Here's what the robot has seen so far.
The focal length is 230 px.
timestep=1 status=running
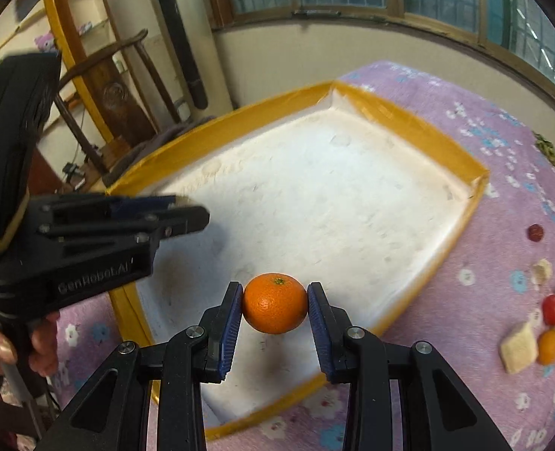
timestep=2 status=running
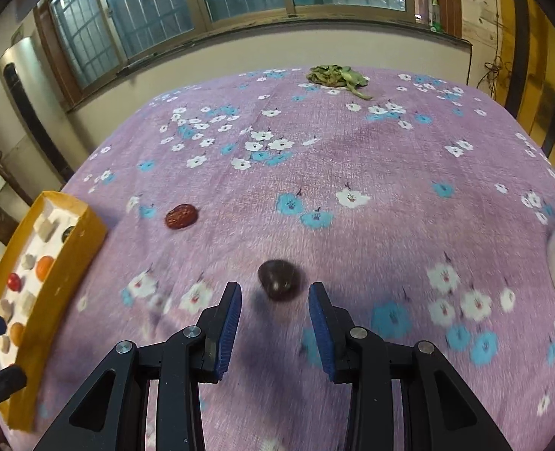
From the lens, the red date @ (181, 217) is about 18.3 cm away.
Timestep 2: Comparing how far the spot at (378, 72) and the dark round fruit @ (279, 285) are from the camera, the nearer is the dark round fruit @ (279, 285).
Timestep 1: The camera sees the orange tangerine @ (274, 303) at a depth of 10.3 cm.
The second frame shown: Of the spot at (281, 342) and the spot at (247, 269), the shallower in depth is the spot at (281, 342).
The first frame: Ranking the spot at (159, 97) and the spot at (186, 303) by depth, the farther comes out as the spot at (159, 97).
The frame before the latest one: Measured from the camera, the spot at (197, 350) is 7.1 cm away.
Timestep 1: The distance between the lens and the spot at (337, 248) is 16.7 cm.
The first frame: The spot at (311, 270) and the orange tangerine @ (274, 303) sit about 6.2 cm from each other.
